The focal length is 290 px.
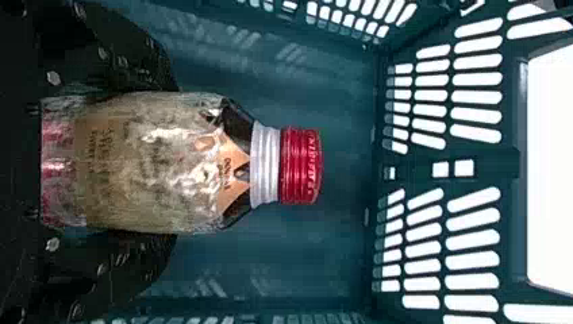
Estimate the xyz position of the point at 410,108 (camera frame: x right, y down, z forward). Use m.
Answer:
(0.118, -0.050, 0.280)

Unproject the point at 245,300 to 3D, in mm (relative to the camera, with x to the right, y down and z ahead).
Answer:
(-38, 129, 269)

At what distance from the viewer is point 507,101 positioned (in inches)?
7.54

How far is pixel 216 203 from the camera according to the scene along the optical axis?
0.139 meters

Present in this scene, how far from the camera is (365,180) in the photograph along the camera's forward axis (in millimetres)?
321

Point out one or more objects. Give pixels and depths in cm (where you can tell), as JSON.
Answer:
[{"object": "clear bottle", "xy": [162, 162]}, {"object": "crate floor", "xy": [345, 228], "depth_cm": 30.8}]

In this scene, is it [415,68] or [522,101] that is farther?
[415,68]

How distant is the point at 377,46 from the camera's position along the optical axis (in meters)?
0.319

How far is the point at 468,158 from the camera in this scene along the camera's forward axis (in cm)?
21.3

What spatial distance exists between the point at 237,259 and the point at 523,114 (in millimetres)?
248

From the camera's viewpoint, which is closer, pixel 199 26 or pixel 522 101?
pixel 522 101

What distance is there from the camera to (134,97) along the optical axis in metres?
0.145

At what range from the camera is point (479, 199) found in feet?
0.657

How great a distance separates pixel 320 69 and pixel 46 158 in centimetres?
25.4

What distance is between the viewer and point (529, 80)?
0.186m

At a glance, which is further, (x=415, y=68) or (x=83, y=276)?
(x=415, y=68)

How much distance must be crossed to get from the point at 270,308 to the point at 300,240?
68 mm

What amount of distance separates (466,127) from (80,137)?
0.805ft
